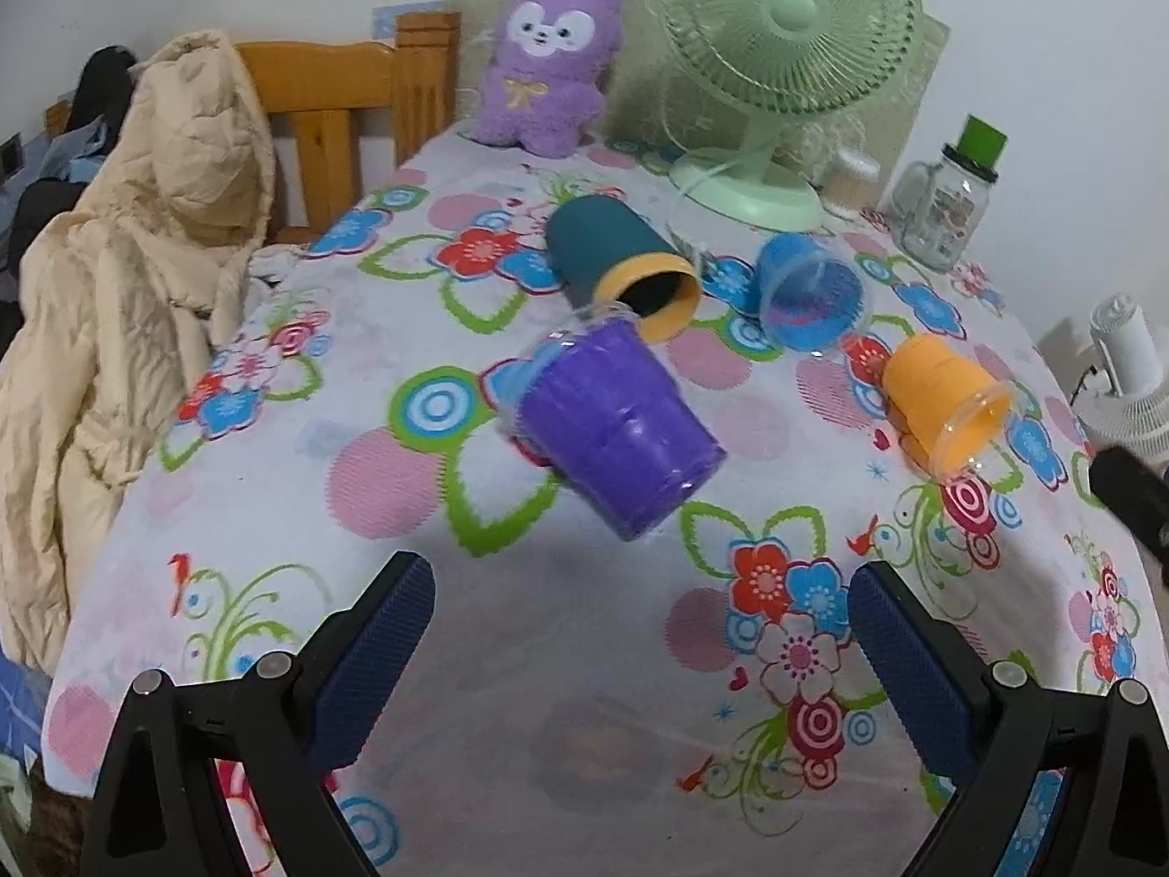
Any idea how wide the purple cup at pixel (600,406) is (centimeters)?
6.1 cm
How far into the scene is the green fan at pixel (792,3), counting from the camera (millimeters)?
283 mm
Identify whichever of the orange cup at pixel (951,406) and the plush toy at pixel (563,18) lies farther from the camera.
the plush toy
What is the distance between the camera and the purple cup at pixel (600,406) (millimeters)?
211 mm
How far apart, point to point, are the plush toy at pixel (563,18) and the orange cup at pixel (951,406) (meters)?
0.496 m
